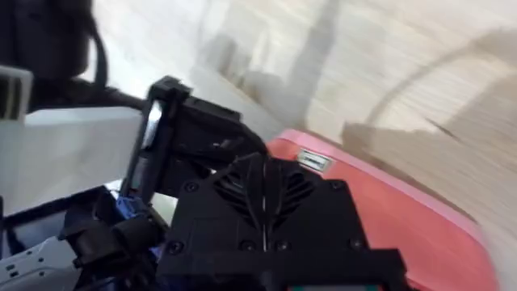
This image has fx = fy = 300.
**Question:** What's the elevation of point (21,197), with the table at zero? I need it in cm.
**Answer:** around 25.0 centimeters

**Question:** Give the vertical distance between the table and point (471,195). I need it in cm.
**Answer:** around 0.0 centimeters

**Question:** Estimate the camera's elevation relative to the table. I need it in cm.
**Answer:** around 30.1 centimeters

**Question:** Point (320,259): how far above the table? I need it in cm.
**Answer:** around 23.2 centimeters

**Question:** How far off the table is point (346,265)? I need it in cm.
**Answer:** around 23.0 centimeters

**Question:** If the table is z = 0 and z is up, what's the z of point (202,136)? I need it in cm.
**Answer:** around 12.6 centimeters

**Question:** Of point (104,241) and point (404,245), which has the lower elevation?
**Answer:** point (404,245)

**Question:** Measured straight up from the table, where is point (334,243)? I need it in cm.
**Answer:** around 22.0 centimeters

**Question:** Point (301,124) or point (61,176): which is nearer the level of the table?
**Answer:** point (301,124)

